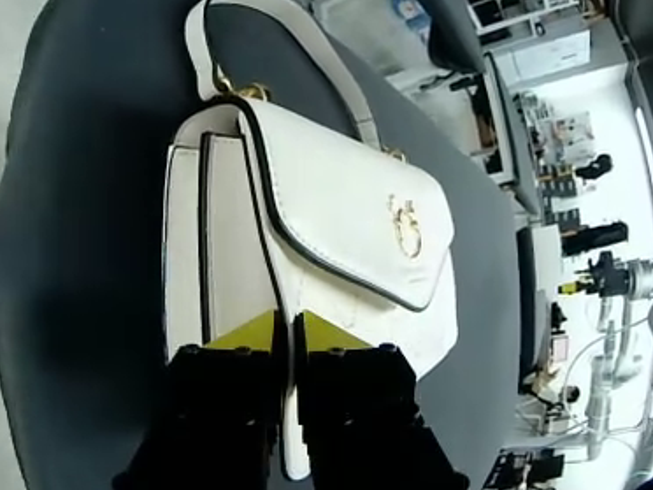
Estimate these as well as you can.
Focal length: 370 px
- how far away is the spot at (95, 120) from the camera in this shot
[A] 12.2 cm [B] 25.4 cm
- A
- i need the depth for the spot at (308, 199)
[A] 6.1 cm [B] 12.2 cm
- B
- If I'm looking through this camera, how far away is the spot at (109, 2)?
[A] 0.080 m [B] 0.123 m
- B
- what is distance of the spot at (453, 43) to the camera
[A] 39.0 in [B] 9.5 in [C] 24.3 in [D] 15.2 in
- A
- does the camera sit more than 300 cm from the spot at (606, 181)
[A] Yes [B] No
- A
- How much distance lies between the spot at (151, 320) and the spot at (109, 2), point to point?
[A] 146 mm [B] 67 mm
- A
